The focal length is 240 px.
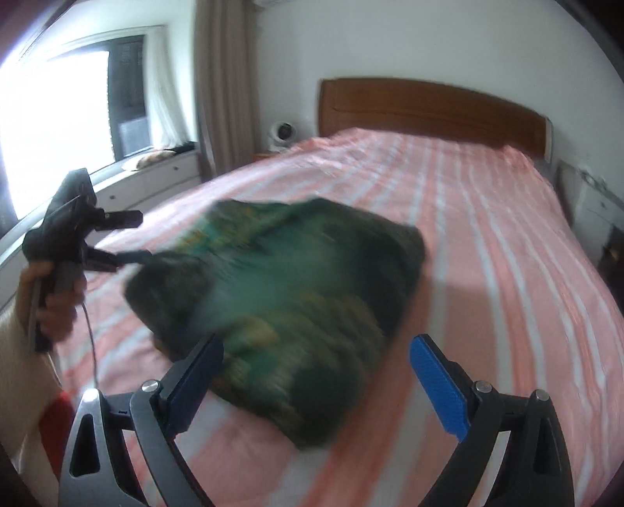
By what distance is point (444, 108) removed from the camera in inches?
44.99

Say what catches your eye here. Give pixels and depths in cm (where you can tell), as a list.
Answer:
- brown wooden headboard [429, 109]: 120.0 cm
- window [51, 116]

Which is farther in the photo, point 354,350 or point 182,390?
point 354,350

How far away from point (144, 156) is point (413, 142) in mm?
1913

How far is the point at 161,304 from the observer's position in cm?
19.3

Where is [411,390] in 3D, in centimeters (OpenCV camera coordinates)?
(9.4, 11.8, 19.3)

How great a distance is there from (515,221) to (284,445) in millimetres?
837

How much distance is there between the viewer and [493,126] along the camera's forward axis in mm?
1014

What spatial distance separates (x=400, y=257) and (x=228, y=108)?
6.740 ft

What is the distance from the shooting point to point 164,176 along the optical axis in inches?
59.55

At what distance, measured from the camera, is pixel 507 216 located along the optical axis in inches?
23.05

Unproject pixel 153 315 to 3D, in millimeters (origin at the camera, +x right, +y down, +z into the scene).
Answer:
(-152, 47, 189)

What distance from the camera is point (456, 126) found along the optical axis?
1.15 metres

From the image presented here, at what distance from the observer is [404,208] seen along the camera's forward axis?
0.58 m

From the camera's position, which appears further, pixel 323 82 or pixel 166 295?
pixel 323 82

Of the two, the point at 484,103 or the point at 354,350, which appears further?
the point at 484,103

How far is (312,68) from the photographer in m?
1.47

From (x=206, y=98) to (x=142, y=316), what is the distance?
194.0cm
